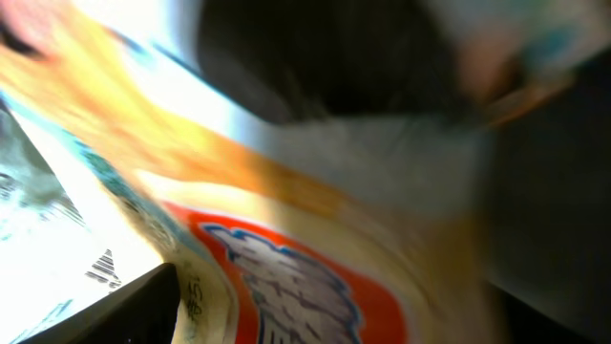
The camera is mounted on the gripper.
What distance separates the spot at [202, 252] from the camera? Answer: 0.094 metres.
What's the distance from my viewpoint to the spot at [500, 320]? Answer: 0.064 metres.
Give me the depth of the spot at [45, 269]. Answer: 0.105 metres.
Is the spot at [178, 299] less than 0.15 metres away from where the picture was taken? (Y/N) Answer: Y.
Guess how far the spot at [158, 327] is from the lens. Answer: 0.086 metres.
What depth does the camera see the spot at [280, 247] at? Answer: 0.090 metres.
